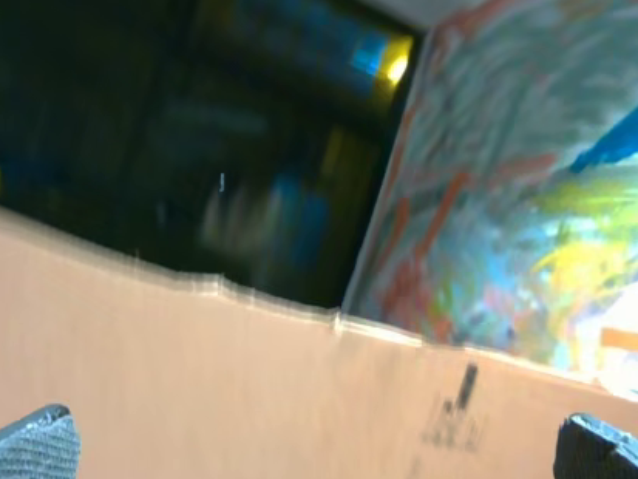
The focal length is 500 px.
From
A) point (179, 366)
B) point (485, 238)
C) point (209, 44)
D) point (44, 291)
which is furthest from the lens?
point (209, 44)

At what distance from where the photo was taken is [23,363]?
0.52 meters

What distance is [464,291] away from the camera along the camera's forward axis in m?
1.77

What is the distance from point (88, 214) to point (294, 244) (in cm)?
96.7

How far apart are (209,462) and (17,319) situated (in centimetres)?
27.0

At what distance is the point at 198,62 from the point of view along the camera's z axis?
7.684ft

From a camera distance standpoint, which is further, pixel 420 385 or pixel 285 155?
pixel 285 155

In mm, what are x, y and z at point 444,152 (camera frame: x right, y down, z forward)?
(523, -364, 2112)

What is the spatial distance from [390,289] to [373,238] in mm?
346

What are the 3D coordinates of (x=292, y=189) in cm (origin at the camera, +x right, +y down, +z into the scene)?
(-13.0, -24.8, 251.5)

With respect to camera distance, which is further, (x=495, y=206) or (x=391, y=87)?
(x=391, y=87)

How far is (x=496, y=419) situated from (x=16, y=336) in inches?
25.78

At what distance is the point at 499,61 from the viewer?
1.95m

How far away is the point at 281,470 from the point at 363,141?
214.4 cm

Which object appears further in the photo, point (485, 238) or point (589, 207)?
point (485, 238)

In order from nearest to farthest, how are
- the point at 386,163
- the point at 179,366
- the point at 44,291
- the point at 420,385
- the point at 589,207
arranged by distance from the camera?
the point at 44,291 < the point at 179,366 < the point at 420,385 < the point at 589,207 < the point at 386,163

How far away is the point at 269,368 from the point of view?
0.61m

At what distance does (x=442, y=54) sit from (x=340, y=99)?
20.77 inches

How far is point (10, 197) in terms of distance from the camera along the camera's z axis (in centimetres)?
216.6

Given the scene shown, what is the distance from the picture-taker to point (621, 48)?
4.795 ft

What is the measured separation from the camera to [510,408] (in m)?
0.76

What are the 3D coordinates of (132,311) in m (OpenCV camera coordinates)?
(-0.205, 0.079, 0.549)

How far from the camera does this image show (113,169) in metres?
2.28
